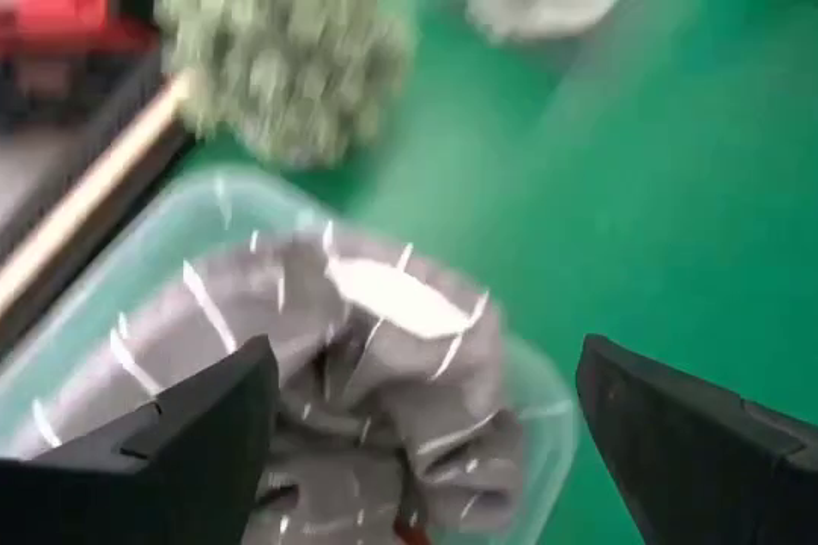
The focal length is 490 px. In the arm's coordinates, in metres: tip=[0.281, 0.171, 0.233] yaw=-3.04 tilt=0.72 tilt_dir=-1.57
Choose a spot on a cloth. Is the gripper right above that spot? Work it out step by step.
Cloth: at (402, 401)
Spot straight below the gripper: (393, 403)
Offset right in the image ≈ 0.004 m
Offset up in the image ≈ 0.001 m
Image right, in the arm's axes = (cos(yaw), sin(yaw)) = (cos(-3.04), sin(-3.04)) = (-0.995, -0.101)
Image up, in the arm's axes = (-sin(yaw), cos(yaw)) = (0.101, -0.995)
Move = offset right × image right + offset up × image up = 0.004 × (-0.995, -0.101) + 0.001 × (0.101, -0.995) = (-0.004, -0.001) m
Target = tip + move = (0.281, 0.171) + (-0.004, -0.001) = (0.277, 0.170) m
Distance to move = √((-0.004)² + (-0.001)²) = 0.004 m
Lined up (within 0.02 m)? 0.004 < 0.02, so yes
